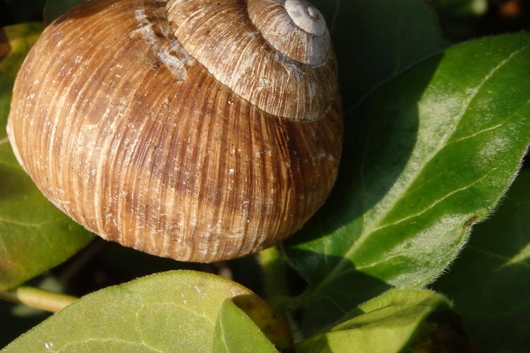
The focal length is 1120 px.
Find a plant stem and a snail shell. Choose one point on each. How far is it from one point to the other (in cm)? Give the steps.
Plant stem: at (37, 298), depth ~ 13.9 cm
Snail shell: at (182, 120), depth ~ 12.0 cm
Difference in the image plane ~ 2.9 cm
Depth difference = 13.9 - 12.0 = 1.9 cm
Distance = sqrt(difference in the image plane**2 + depth difference**2) = sqrt(2.9**2 + 1.9**2) = 3.5 cm
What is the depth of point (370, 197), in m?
0.134
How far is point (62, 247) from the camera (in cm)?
13.8
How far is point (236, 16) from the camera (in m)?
0.124
